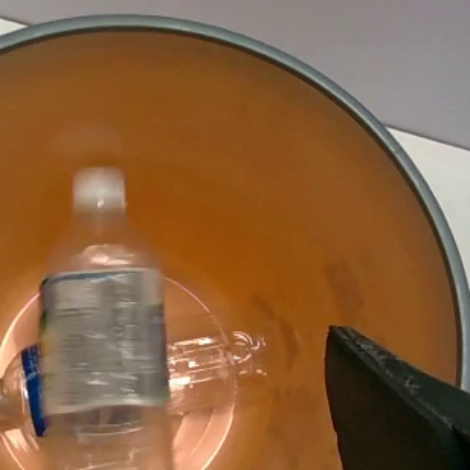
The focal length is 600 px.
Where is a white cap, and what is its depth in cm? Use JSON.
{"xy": [99, 188], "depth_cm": 30.6}
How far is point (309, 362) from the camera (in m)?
0.31
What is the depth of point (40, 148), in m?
0.28
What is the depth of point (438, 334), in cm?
23.0
